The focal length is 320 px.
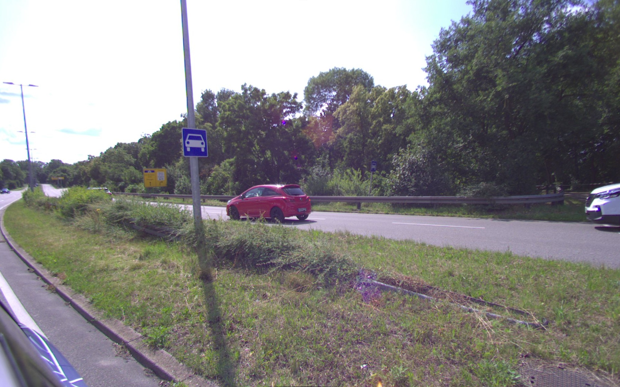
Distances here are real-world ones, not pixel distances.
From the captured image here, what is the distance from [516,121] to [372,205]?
26.5ft

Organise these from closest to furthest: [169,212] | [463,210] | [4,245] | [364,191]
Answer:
[169,212] < [4,245] < [463,210] < [364,191]

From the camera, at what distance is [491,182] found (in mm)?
13760

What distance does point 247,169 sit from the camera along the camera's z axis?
28002mm

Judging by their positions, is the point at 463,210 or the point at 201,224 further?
the point at 463,210

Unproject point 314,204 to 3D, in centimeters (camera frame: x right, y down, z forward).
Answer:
(33, 44, 1149)

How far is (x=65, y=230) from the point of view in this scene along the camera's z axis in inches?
420

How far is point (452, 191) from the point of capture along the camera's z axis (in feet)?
51.6

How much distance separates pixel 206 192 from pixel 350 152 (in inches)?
715

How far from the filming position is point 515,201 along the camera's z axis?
12922mm

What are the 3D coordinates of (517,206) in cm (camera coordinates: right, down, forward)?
(885, 56, 1344)

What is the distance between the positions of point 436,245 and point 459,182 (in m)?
12.5

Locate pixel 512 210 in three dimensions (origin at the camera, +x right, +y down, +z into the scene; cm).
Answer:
(839, 72, 1300)

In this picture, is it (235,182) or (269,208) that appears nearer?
(269,208)

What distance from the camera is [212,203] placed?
90.7ft

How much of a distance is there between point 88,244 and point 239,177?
20.9 metres

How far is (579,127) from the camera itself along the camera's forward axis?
13175 millimetres

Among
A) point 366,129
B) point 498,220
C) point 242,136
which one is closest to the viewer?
point 498,220

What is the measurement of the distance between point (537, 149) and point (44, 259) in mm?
17354

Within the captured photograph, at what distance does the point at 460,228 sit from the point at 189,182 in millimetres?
35261

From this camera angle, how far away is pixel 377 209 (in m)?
16.8

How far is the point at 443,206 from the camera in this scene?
605 inches

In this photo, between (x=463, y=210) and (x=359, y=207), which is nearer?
(x=463, y=210)
